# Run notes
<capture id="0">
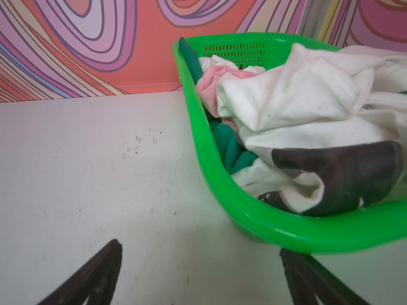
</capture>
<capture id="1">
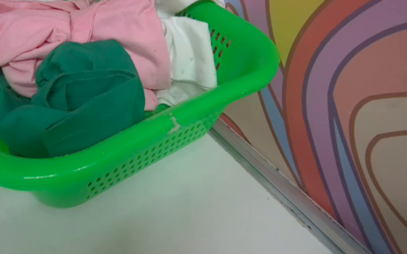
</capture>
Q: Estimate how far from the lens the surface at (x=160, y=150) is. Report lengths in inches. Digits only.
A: 9.1
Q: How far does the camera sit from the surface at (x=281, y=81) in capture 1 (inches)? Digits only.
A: 12.3
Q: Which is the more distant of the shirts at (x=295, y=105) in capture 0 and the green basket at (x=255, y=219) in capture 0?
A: shirts
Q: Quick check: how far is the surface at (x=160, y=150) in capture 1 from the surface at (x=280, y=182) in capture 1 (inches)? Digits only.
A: 6.0
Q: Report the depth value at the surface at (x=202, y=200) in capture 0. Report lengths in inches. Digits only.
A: 7.9
